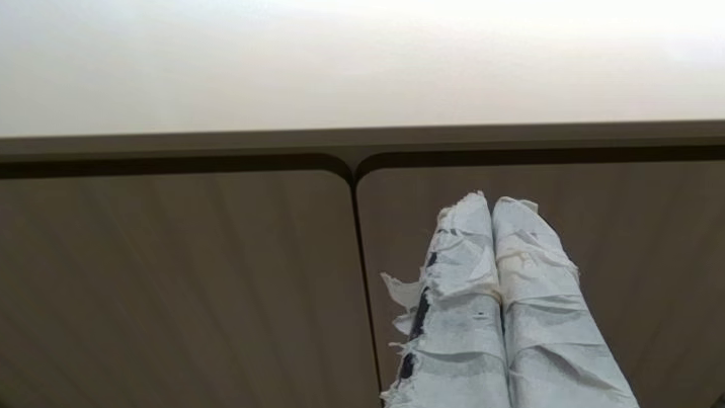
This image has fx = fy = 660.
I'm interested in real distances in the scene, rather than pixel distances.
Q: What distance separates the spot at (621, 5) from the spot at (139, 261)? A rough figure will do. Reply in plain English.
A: Around 45 centimeters.
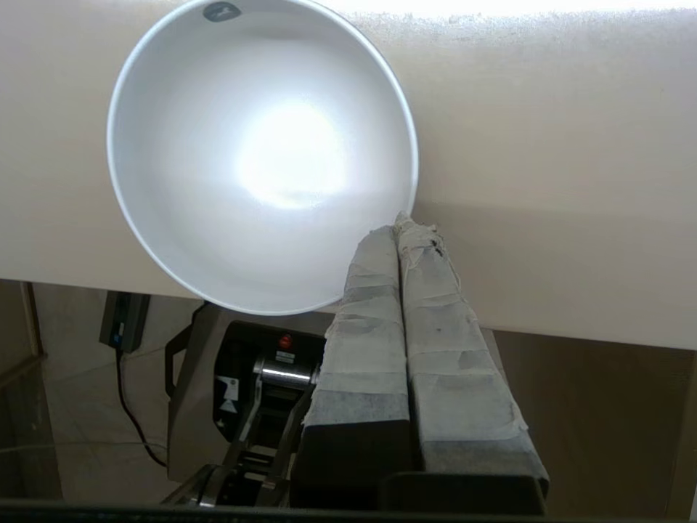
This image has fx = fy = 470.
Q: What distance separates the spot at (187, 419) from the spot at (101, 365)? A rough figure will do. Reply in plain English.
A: Around 48 centimeters.
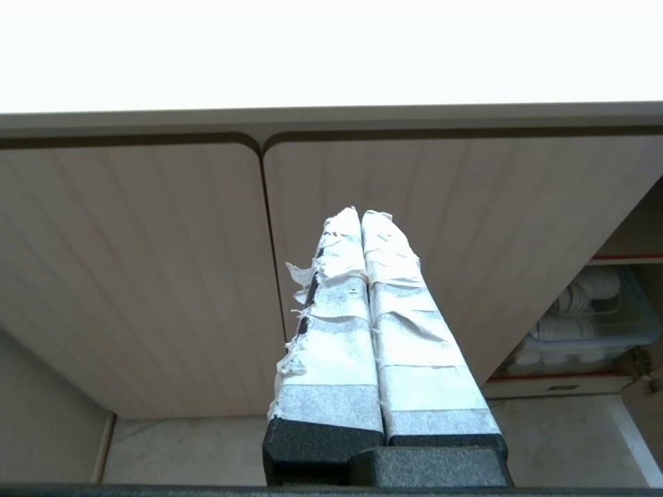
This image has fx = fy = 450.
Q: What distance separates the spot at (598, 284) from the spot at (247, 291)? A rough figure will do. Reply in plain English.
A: Around 86 centimeters.
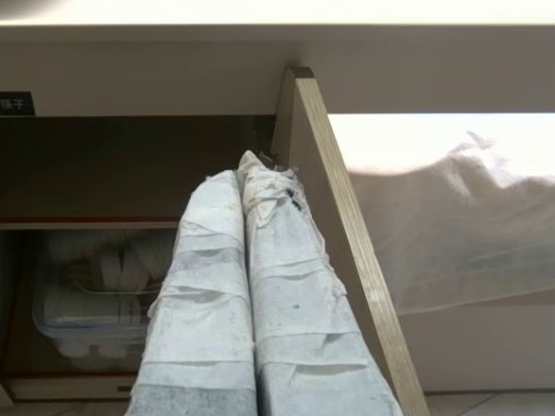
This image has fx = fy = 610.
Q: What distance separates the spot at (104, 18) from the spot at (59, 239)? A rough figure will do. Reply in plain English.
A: Around 66 centimeters.
